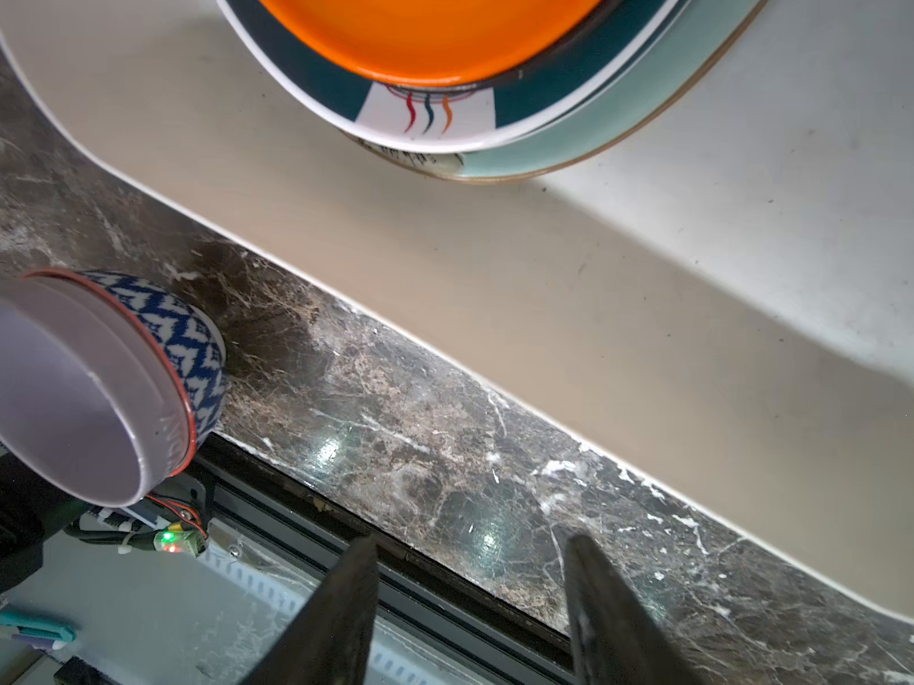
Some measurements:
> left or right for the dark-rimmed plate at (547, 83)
right
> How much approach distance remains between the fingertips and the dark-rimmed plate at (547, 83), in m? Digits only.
0.081
